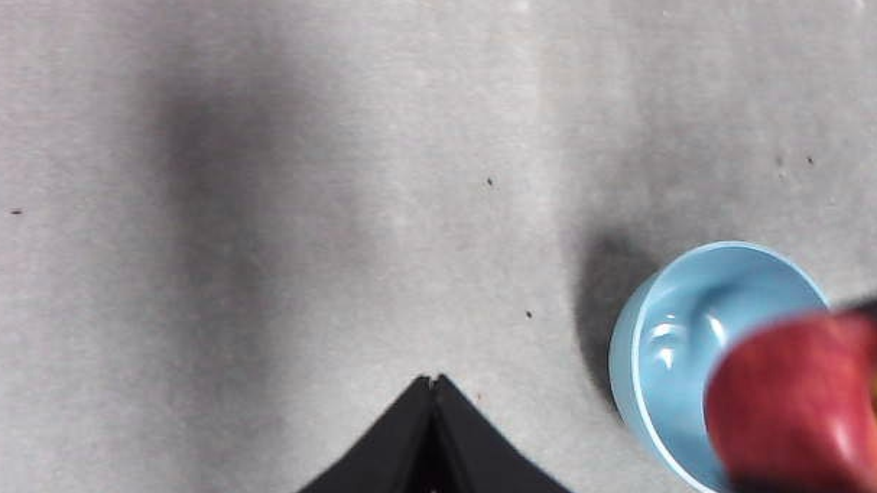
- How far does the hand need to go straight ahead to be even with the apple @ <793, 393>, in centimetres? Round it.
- around 9 centimetres
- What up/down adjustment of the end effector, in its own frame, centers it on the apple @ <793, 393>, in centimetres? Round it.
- 5 centimetres down
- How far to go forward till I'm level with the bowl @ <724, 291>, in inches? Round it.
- around 9 inches
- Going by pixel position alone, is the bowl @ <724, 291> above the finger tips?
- yes
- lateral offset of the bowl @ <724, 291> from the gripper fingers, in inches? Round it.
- 6 inches right
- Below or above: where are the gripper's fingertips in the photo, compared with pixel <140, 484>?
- above
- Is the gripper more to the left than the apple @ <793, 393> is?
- yes
